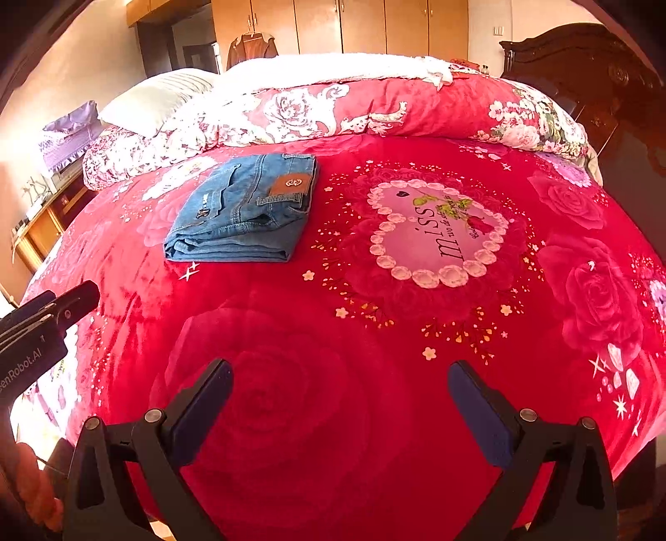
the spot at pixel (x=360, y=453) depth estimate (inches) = 6.2
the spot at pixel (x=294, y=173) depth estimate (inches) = 14.5
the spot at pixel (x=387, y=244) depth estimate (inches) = 11.6
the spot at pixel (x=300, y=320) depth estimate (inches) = 9.4
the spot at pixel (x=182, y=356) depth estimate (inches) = 8.5
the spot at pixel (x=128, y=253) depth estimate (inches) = 13.2
